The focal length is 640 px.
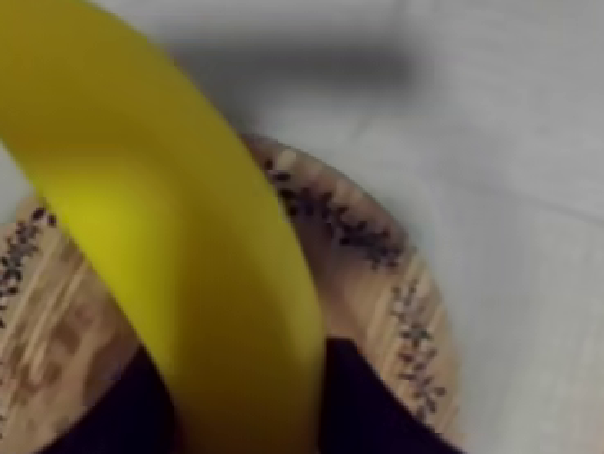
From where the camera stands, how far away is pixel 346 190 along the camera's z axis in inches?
13.68

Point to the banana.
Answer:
[146, 236]

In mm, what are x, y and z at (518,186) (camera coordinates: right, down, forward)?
(127, -24, 358)

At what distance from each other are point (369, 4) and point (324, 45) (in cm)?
3.7

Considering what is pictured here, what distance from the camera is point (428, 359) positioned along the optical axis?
0.35 m

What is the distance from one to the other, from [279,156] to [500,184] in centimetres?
12.9

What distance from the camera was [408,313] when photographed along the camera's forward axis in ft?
1.14

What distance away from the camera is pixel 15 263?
1.165ft

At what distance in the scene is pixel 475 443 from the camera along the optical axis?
357 millimetres

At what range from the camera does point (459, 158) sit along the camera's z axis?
0.36 metres

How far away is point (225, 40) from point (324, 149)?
0.288 ft

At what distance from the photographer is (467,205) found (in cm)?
35.8

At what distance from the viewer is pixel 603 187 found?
357 millimetres

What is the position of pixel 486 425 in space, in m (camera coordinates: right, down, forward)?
(0.111, 0.118, 0.357)

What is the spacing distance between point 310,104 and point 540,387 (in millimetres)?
218
